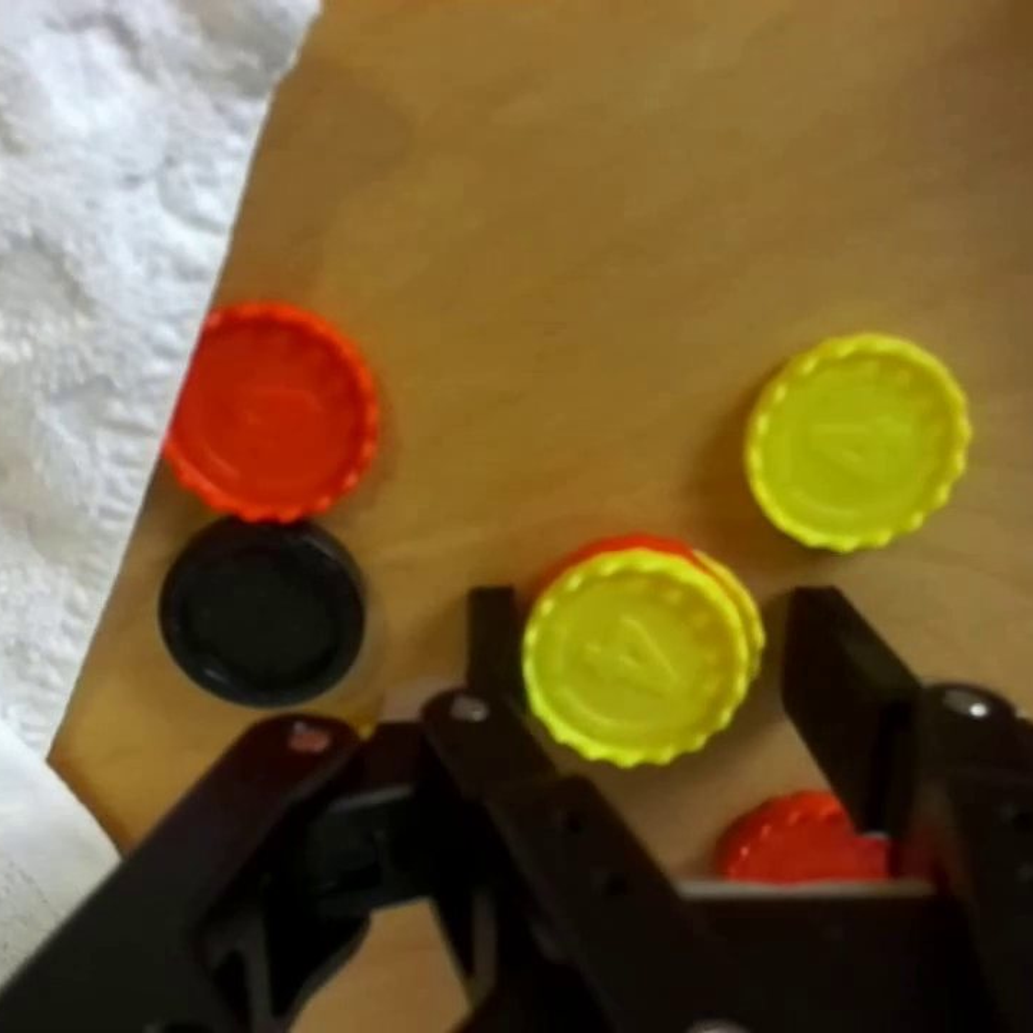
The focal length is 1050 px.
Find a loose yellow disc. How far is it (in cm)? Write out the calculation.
Pixel: (858, 442)
Edges: (769, 519), (943, 365)
Apparent span = √((943 - 769)² + (519 - 365)²) = 232 px
Actual span ≈ 3.2 cm
Depth = focal length · actual span / apparent span = 1050 · 3.2 / 232 = 14.5 cm
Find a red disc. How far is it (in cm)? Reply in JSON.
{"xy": [791, 835], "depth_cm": 18.0}
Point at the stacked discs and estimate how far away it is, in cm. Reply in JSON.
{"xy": [640, 663], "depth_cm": 15.7}
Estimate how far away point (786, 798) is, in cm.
18.1
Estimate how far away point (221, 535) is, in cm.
15.6
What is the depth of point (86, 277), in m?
0.12
